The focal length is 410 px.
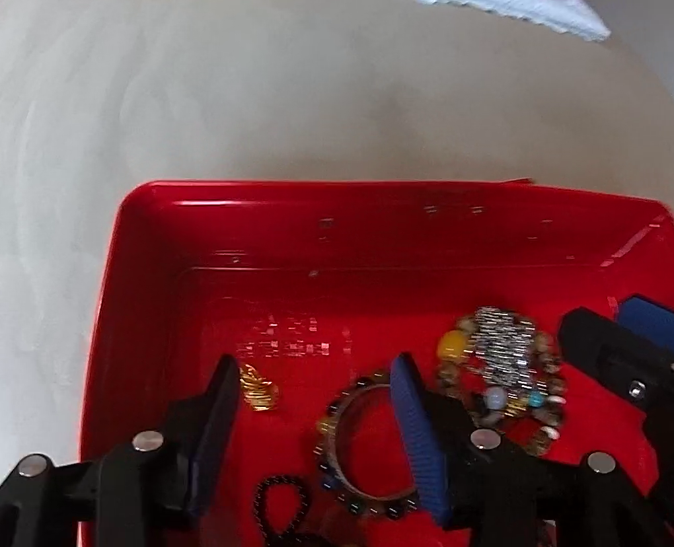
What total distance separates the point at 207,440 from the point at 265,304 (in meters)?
0.10

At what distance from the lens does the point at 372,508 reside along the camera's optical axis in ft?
0.47

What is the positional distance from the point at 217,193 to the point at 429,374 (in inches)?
4.64

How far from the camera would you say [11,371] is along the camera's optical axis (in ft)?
0.48

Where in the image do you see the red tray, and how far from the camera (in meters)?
[104, 311], 0.107 meters

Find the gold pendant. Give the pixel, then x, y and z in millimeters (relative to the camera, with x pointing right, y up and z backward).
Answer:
[260,388], at (-32, -49, -163)

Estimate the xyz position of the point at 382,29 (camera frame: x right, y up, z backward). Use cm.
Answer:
(4.1, 20.8, -30.0)

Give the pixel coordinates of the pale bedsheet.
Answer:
[117, 86]

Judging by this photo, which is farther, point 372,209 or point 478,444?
point 372,209

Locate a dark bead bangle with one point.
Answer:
(355,453)

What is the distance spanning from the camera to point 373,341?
7.08 inches

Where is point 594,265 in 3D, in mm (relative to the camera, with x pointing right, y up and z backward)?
(151, 3, -203)

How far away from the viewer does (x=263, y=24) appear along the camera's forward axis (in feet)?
0.94

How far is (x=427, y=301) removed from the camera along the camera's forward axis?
190 millimetres

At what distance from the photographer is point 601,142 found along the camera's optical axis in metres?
0.28

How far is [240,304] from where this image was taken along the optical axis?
179 millimetres

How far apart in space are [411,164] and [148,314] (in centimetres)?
16.7

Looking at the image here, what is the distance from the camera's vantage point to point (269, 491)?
14.6 centimetres

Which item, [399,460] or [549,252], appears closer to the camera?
[399,460]

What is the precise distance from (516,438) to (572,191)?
0.368ft

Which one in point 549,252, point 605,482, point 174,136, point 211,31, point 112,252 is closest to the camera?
point 605,482
